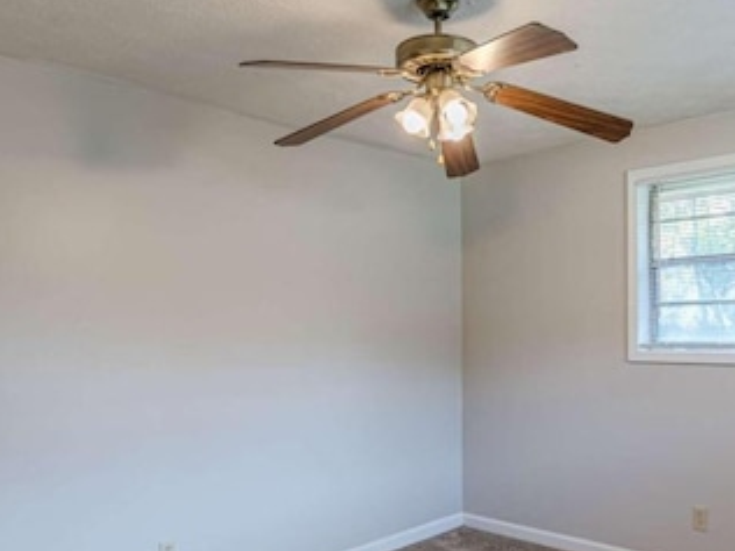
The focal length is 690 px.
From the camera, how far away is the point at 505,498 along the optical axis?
4136 millimetres

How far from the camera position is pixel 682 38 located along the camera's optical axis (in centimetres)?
242

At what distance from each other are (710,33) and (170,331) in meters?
2.53

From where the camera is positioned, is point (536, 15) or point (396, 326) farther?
point (396, 326)

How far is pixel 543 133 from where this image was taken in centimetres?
366

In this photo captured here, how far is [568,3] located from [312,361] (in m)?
2.23

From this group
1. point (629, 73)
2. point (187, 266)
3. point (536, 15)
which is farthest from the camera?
point (187, 266)

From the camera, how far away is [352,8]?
7.72ft

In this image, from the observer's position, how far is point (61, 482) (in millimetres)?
2979

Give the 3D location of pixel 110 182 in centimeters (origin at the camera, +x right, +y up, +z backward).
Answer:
(-103, 37, -319)

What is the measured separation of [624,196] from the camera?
359cm

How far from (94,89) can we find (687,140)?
8.86ft

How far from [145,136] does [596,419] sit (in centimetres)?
264

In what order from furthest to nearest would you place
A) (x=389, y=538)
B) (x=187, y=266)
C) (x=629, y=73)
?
(x=389, y=538) → (x=187, y=266) → (x=629, y=73)

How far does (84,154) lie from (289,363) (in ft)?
4.28

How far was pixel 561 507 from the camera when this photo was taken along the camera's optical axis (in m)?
3.82

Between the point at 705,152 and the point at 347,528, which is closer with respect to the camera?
the point at 705,152

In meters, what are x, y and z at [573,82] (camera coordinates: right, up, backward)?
(0.88, 0.82, -2.90)

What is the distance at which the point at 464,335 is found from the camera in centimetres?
448

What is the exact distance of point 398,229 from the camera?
166 inches

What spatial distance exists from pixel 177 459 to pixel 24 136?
1452 millimetres

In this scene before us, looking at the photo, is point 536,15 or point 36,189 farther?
point 36,189

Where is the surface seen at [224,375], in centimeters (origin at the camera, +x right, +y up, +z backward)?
(-65, -48, -344)
